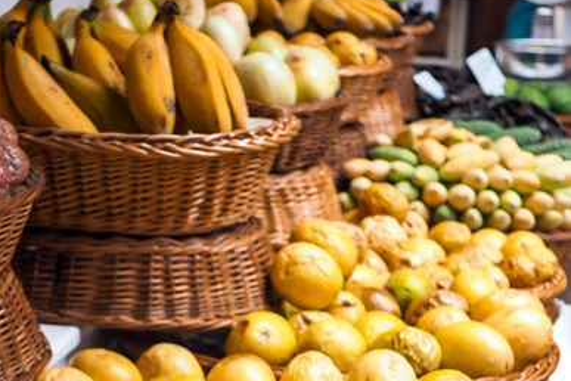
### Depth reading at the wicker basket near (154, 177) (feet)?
8.2 ft

